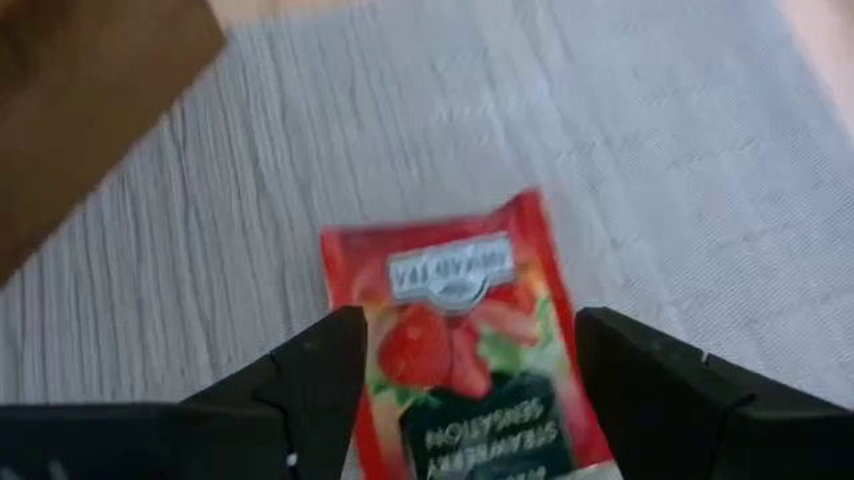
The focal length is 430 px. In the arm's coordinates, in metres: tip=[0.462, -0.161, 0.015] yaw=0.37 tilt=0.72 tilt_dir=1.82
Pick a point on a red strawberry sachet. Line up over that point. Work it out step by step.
Red strawberry sachet: pixel (475, 412)
Spot straight below the gripper: (467, 320)
Error right in the image ≈ 0.003 m
Error up in the image ≈ -0.023 m
Image right, in the arm's axes = (cos(yaw), sin(yaw)) = (cos(0.37), sin(0.37)) = (0.932, 0.362)
Image up, in the arm's axes = (-sin(yaw), cos(yaw)) = (-0.362, 0.932)
Move = error right * image right + error up * image up = 0.003 * (0.932, 0.362) + (-0.023) * (-0.362, 0.932) = (0.011, -0.020) m
Target = tip + move = (0.462, -0.161) + (0.011, -0.020) = (0.473, -0.181) m
Distance to move = sqrt(0.011^2 + (-0.020)^2) = 0.023 m
Lined up to begin with (within 0.02 m)? 0.023 >= 0.02, so no
